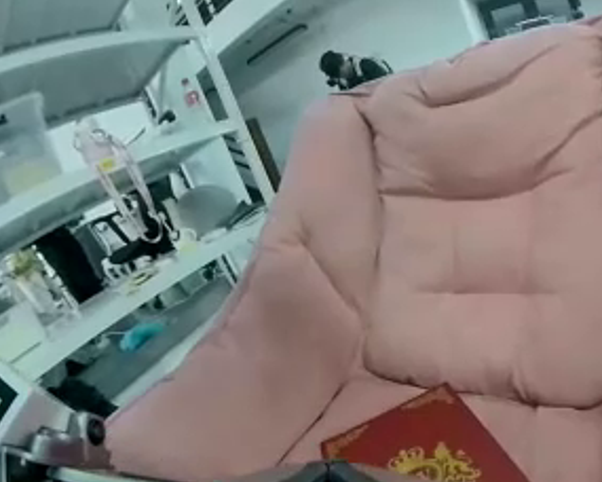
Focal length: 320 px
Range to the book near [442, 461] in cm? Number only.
23.4
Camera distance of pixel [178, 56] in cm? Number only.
135.5
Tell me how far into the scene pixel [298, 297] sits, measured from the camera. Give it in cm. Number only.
44.8
